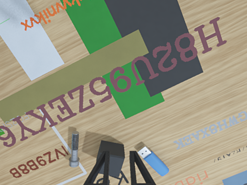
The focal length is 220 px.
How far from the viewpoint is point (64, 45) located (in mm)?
215

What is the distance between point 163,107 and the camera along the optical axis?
24.4cm

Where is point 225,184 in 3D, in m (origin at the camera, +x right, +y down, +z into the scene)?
(0.137, 0.123, 0.287)

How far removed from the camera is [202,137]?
0.852ft

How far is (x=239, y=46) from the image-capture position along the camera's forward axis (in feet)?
0.738

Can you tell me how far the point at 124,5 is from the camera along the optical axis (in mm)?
206

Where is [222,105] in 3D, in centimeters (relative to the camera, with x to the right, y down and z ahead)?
(11.2, 1.6, 24.7)

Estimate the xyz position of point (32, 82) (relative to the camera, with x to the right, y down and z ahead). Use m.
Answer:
(-0.096, -0.010, 0.226)

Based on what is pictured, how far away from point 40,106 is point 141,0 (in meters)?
0.151

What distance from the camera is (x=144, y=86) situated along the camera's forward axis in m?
0.234

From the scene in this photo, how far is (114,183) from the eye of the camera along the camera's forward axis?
276mm

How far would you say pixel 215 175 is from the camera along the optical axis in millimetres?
281

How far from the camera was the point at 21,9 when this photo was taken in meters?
0.202
